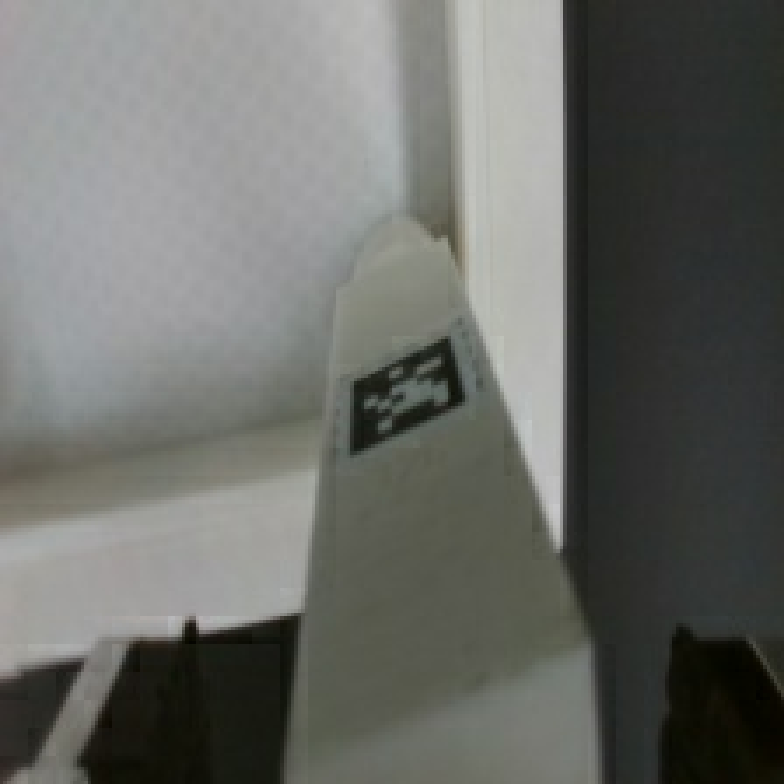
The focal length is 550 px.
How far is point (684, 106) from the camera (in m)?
0.18
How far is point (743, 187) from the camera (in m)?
0.18
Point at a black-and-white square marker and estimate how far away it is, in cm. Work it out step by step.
Position in the image: (411, 390)
Edge pixels: (351, 418), (456, 370)
Apparent size = √((456 − 351)² + (418 − 370)²) = 115 px
True size ≈ 2.0 cm
Distance from the camera = focal length × true size / apparent size = 550 × 2.0 / 115 = 9.6 cm
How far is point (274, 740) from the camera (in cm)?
21.7
